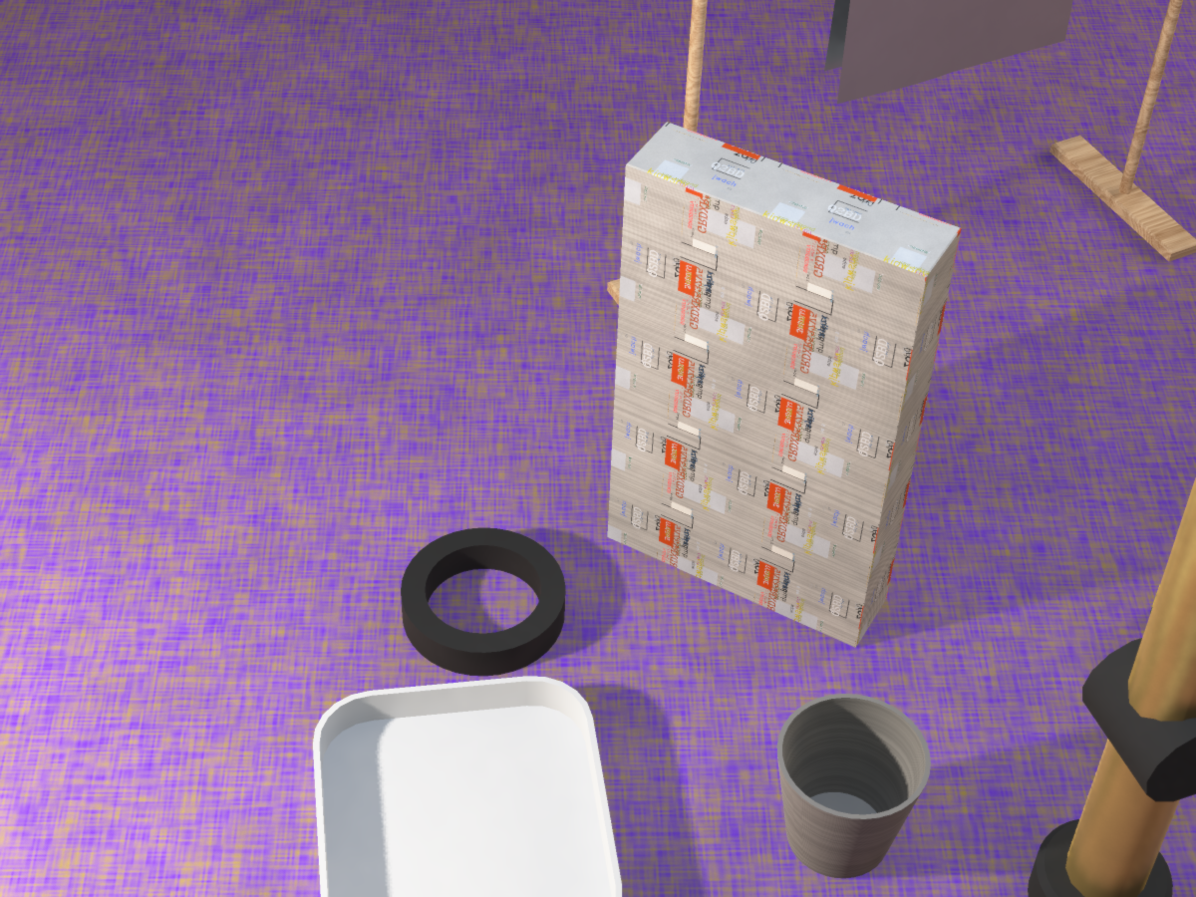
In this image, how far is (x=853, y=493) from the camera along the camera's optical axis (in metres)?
1.226

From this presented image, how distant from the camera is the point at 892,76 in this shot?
55.72 inches

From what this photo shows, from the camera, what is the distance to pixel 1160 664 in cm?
100.2

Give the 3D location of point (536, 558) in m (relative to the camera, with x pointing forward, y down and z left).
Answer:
(1.332, 0.073, 0.041)

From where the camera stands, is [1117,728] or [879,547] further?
[879,547]

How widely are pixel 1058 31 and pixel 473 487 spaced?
0.541 metres

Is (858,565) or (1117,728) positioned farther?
(858,565)

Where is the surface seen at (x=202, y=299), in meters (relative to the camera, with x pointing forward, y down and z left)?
(1.541, -0.114, 0.303)

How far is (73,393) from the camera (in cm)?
146.4

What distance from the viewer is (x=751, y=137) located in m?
1.709

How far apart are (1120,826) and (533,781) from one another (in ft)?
1.155

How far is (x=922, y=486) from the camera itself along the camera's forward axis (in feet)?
4.667

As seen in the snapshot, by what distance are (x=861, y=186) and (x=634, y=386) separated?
47.7 cm

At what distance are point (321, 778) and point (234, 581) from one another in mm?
193

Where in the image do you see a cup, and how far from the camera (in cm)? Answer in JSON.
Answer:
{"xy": [848, 776], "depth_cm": 122.2}

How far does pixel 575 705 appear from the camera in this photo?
1250 mm

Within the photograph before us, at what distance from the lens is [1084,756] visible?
1260mm

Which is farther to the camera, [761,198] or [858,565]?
[858,565]
